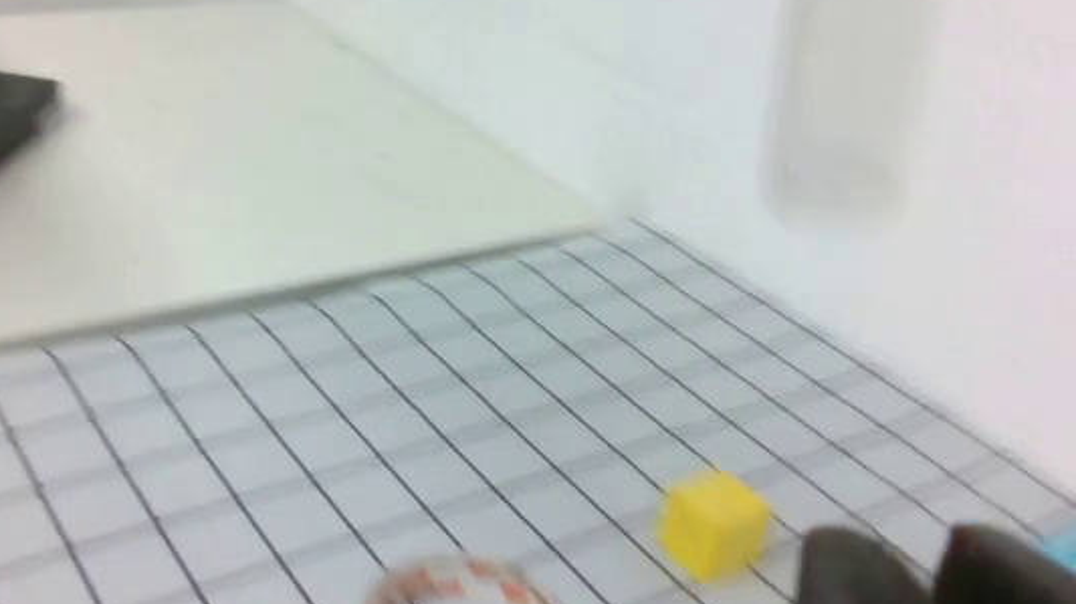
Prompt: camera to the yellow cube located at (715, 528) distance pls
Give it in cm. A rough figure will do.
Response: The yellow cube located at (715, 528) sits about 56 centimetres away.

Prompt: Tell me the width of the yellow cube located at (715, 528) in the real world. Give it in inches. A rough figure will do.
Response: My estimate is 2 inches.

